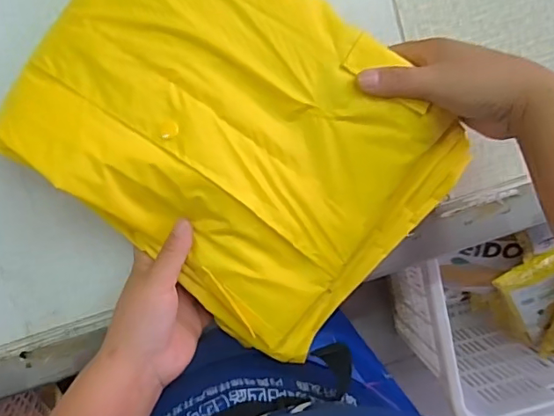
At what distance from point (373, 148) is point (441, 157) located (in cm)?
7.2

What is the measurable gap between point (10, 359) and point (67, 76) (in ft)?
0.850

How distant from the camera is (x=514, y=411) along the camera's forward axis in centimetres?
109.7

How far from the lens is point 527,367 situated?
4.007ft

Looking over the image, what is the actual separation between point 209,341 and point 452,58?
0.282 m

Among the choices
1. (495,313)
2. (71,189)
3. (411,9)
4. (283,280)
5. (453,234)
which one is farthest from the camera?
(495,313)

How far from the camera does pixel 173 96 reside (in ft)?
1.179

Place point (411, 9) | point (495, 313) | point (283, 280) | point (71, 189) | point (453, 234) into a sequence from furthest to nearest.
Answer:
point (495, 313), point (453, 234), point (411, 9), point (283, 280), point (71, 189)

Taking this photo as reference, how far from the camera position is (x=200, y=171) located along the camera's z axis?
1.173 feet

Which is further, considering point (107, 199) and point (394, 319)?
point (394, 319)

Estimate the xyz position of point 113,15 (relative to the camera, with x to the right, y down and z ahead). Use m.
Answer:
(-0.120, -0.141, 0.363)

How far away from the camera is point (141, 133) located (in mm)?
357

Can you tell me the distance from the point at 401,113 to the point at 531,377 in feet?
3.325

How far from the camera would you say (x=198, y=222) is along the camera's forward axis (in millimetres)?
373

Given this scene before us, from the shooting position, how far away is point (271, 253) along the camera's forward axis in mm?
380

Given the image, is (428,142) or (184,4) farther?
(428,142)

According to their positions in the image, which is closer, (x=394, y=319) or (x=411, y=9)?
(x=411, y=9)

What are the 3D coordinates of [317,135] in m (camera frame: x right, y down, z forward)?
(0.027, -0.052, 0.377)

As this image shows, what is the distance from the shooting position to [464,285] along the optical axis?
1.459 meters

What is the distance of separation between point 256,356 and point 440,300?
662 millimetres

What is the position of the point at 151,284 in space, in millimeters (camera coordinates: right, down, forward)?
(-92, 56, 360)

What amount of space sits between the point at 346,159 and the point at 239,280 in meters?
0.119

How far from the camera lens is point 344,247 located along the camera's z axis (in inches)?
15.44
